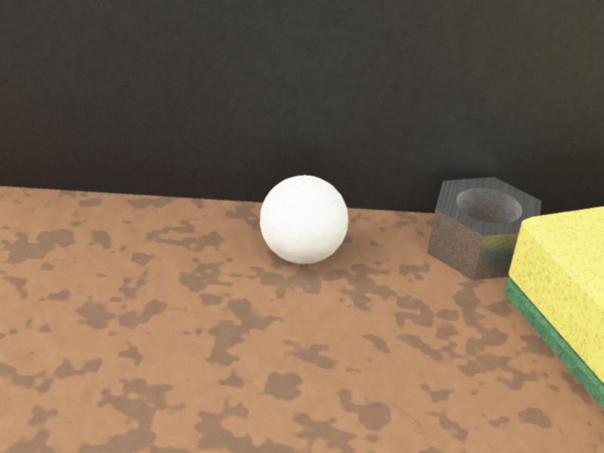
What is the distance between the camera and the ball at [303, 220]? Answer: 28.5 centimetres.
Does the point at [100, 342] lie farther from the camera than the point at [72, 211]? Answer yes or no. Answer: No.
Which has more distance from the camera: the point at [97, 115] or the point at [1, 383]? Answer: The point at [97, 115].
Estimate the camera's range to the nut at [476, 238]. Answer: 29.6 centimetres.
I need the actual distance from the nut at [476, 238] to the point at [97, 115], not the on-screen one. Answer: 12.5 centimetres.
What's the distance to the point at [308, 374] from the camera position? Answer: 26.1 centimetres.
